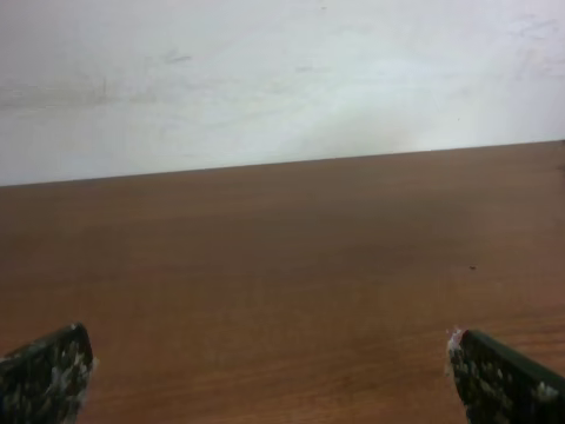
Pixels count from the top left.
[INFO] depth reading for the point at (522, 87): 0.631 m
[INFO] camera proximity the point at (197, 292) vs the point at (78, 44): The point at (197, 292)
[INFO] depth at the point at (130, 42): 0.521 m
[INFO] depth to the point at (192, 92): 0.563 m
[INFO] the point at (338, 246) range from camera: 0.426 m
